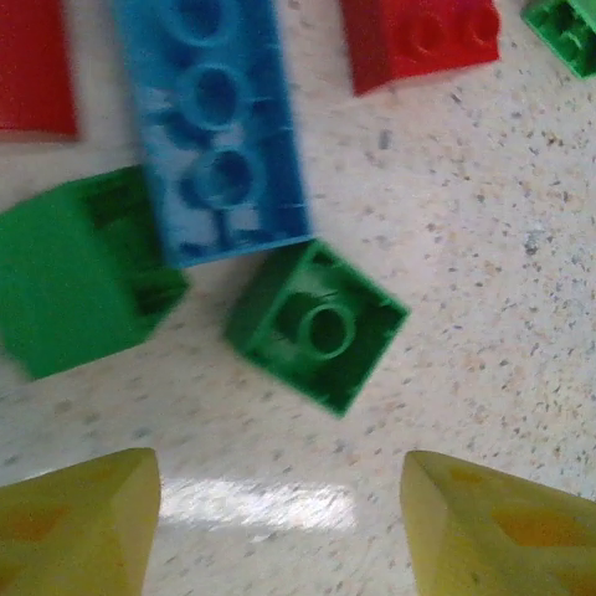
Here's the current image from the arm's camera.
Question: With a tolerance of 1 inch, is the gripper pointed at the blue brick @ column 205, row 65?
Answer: no

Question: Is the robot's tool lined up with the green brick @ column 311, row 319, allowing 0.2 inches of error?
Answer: no

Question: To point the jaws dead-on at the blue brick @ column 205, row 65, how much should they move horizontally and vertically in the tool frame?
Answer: 0.6 inches left, then 2.8 inches up

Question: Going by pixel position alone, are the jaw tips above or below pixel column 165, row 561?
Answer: above

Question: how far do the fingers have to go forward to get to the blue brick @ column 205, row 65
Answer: 1.4 inches

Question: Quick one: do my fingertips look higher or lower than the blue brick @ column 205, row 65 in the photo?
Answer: lower

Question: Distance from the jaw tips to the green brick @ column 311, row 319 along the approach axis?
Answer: 1.5 inches

